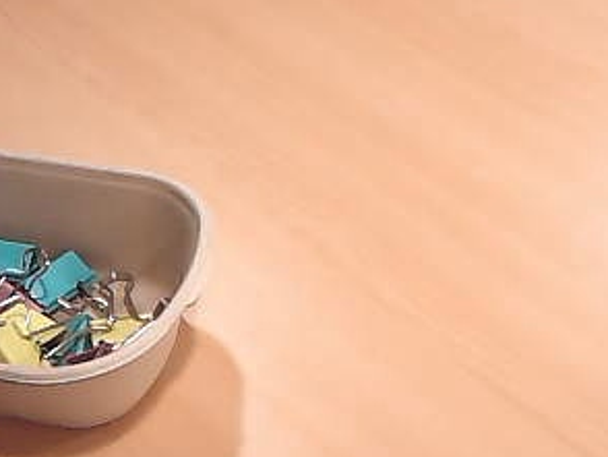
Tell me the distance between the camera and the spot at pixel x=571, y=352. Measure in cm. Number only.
38.7
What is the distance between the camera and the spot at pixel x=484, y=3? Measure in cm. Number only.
62.5
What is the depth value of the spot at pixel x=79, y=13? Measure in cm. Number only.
60.5
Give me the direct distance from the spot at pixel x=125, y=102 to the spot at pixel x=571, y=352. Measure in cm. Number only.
28.1
